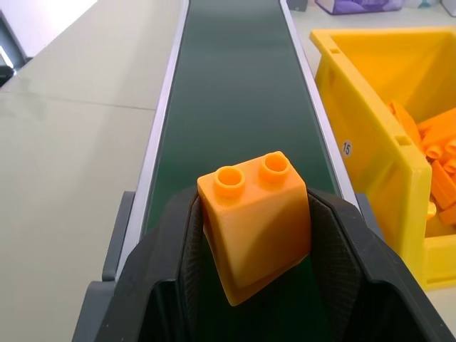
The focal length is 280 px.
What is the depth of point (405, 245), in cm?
12.7
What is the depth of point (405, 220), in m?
0.125
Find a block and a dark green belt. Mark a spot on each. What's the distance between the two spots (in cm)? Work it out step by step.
Block: pixel (254, 221), depth ≈ 8.4 cm
Dark green belt: pixel (231, 85), depth ≈ 16.8 cm
Difference across the image ≈ 6.7 cm
Depth difference = 16.8 - 8.4 = 8.4 cm
Total distance = sqrt(difference across the image^2 + depth difference^2) = sqrt(6.7^2 + 8.4^2) = 10.7 cm
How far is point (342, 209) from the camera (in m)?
0.079
